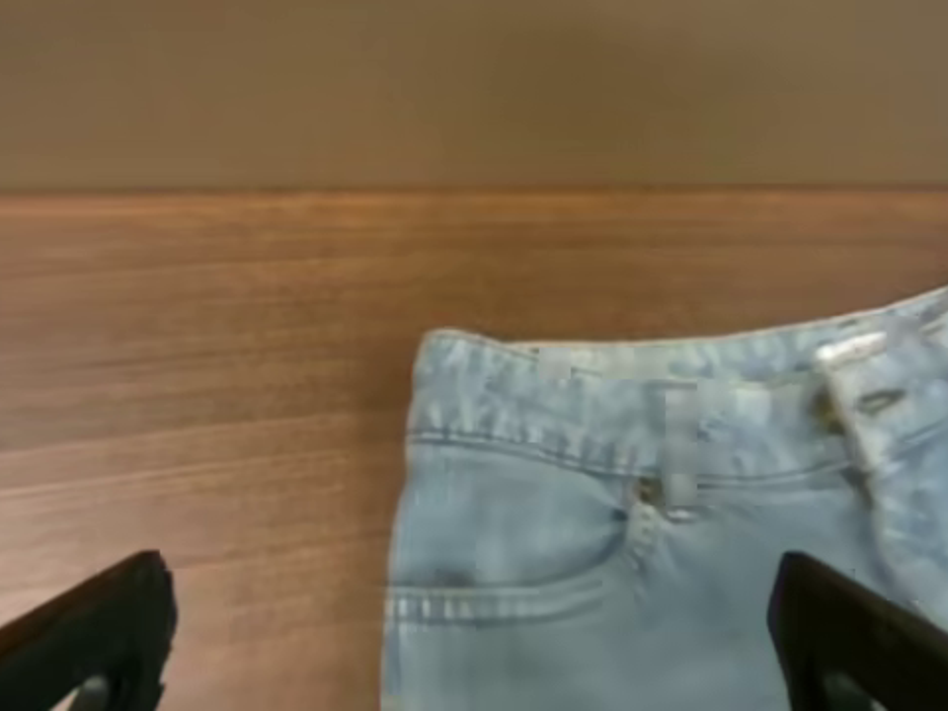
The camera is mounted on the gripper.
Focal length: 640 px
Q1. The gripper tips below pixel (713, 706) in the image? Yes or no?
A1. no

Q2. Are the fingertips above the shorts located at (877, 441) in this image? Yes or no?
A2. no

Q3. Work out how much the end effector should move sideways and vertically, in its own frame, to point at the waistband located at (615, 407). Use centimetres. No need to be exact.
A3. 5 centimetres to the right; 5 centimetres down

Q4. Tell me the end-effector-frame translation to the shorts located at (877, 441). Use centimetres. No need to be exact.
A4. 16 centimetres to the right; 7 centimetres down; 15 centimetres forward

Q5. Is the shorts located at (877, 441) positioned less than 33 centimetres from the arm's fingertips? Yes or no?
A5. yes

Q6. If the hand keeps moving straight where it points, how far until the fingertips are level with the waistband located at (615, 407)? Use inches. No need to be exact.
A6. 6 inches

